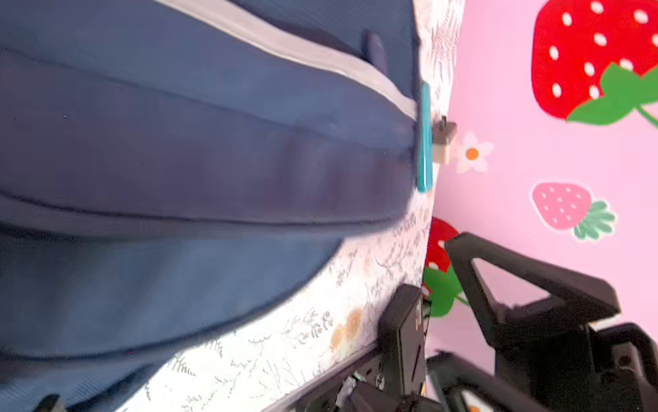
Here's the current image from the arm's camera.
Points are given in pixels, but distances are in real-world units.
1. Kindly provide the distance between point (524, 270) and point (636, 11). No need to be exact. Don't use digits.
fifty-nine centimetres
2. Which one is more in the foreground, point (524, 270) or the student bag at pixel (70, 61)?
the student bag at pixel (70, 61)
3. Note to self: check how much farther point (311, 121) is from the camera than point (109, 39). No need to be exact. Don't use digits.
seven centimetres
